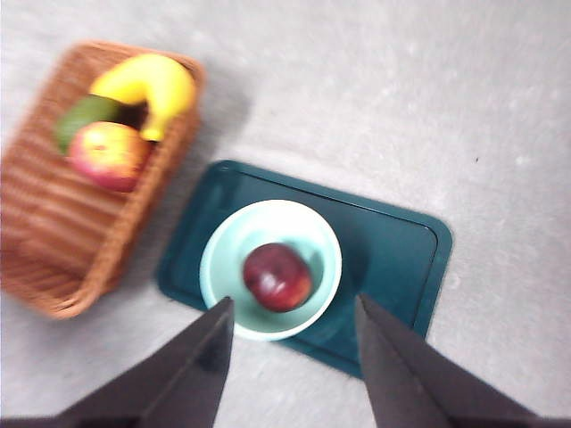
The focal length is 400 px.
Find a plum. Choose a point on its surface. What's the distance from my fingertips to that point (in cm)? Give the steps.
Where the fingertips would meet: at (295, 309), depth: about 12.3 cm
Plum: at (277, 277), depth: about 33.3 cm
Ahead = object depth - fingertip depth = 33.3 - 12.3 = 21.0 cm
Right of the fingertips: about -1.3 cm
Down from the fingertips: about 2.4 cm
Total distance = sqrt(ahead^2 + right^2 + down^2) = sqrt(21.0^2 + (-1.3)^2 + 2.4^2) = 21.2 cm
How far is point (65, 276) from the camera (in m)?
0.424
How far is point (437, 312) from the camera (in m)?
0.357
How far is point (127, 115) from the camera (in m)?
0.460
